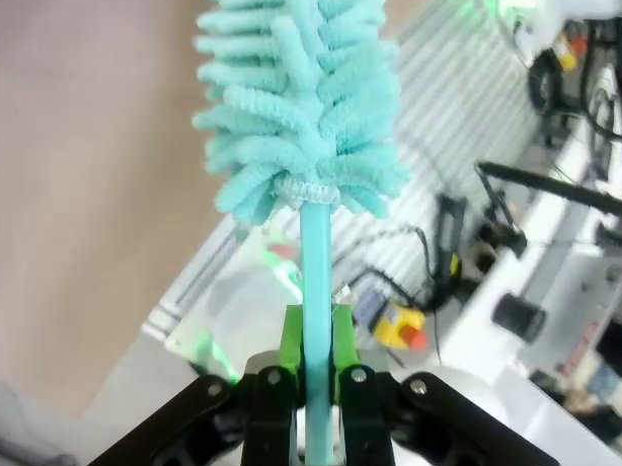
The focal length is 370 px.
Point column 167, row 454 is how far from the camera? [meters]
0.078 meters
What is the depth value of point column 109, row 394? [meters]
1.259 meters
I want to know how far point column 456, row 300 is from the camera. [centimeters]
70.8 centimeters
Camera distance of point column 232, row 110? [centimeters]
11.0 centimeters
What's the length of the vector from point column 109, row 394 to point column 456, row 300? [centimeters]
136.4 centimeters
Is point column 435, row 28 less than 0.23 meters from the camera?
no
